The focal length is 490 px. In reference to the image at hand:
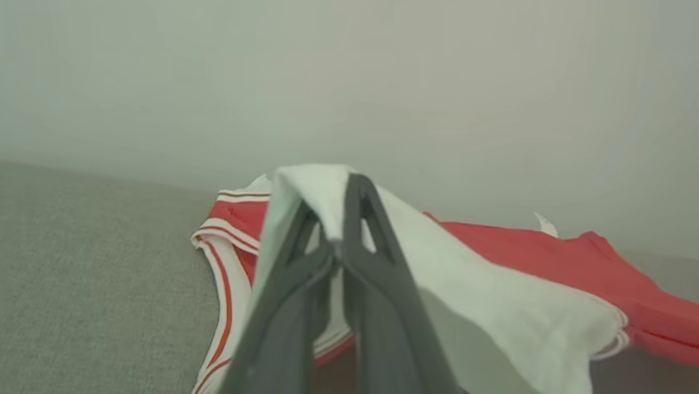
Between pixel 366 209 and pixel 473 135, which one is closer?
pixel 366 209

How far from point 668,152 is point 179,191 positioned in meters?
0.640

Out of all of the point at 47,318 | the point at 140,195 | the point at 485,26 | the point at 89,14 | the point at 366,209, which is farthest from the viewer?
the point at 485,26

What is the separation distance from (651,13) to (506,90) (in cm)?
19.3

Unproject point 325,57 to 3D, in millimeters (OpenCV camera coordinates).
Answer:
(-28, -157, 536)

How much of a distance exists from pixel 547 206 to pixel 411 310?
2.175 feet

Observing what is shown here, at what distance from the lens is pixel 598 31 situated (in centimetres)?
57.2

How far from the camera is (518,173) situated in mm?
649

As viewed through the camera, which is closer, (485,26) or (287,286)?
(287,286)

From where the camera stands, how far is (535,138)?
62.8 centimetres

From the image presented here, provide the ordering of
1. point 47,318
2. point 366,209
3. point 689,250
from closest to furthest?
point 366,209 < point 47,318 < point 689,250

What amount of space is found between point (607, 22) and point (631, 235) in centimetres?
33.1

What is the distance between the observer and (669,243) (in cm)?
74.9

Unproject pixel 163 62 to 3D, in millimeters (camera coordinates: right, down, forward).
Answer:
(-202, -146, 511)

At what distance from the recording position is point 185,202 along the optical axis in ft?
1.329

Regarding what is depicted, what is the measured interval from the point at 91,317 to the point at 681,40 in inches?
27.43

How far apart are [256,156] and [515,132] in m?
0.327

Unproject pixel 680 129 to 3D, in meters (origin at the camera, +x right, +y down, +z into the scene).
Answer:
(0.446, -0.092, 0.656)

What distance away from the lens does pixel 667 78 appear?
2.024 feet

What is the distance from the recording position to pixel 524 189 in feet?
2.177

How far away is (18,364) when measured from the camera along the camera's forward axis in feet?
0.777

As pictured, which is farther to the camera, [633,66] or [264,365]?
[633,66]

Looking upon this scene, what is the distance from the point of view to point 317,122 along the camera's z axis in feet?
1.873
